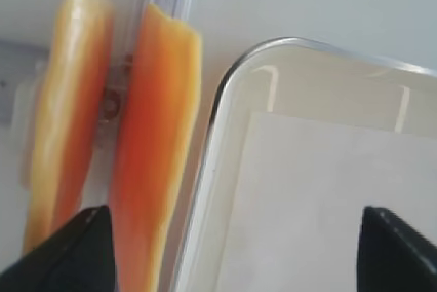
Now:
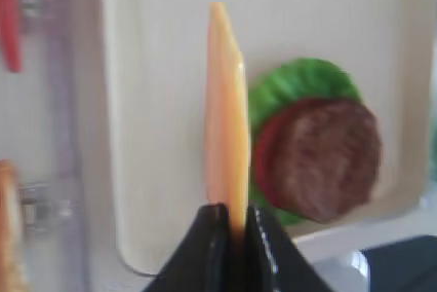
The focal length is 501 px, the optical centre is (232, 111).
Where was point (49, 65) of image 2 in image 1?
out of view
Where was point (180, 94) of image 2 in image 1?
out of view
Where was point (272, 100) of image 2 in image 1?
out of view
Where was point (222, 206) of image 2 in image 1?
on the gripper
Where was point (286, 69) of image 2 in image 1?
out of view
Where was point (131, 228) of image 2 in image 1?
out of view
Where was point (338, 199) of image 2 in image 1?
out of view
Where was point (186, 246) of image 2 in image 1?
on the gripper
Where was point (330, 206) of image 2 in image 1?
out of view
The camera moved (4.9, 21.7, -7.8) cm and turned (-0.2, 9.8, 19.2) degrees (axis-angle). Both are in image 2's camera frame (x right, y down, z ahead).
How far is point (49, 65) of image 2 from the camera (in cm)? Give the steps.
Same point in image 1: out of view, so can't triangulate
Depth by eye ≈ 31.4 cm
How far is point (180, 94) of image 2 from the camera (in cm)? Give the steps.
Same point in image 1: out of view, so can't triangulate
Depth by eye ≈ 34.8 cm
